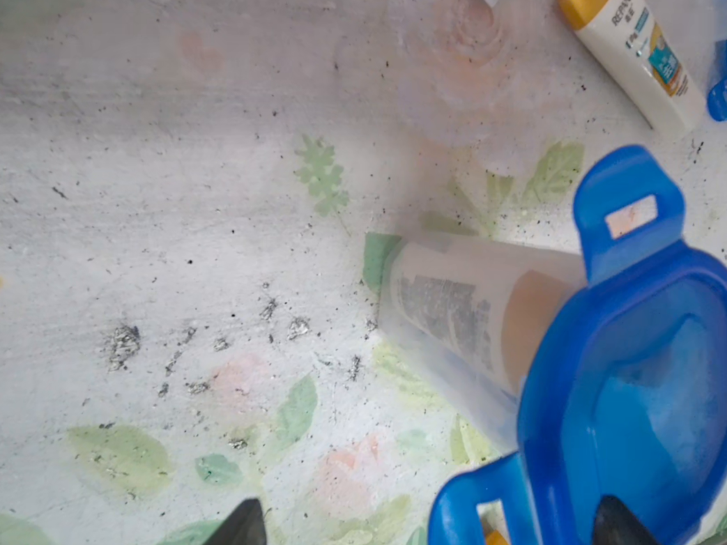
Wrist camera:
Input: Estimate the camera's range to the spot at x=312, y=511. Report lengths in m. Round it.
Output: 0.25 metres
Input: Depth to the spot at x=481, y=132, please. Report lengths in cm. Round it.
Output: 25 centimetres
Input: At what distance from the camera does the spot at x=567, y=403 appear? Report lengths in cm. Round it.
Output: 10 centimetres
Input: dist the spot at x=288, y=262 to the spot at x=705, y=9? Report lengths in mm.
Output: 311 millimetres
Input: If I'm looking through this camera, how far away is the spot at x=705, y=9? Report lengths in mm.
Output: 279 millimetres
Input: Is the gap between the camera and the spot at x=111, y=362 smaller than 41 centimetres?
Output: yep
